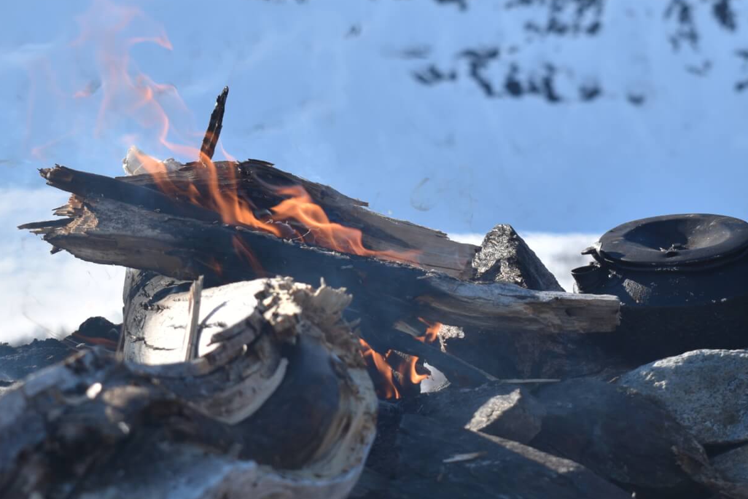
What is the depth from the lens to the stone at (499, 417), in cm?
409.8
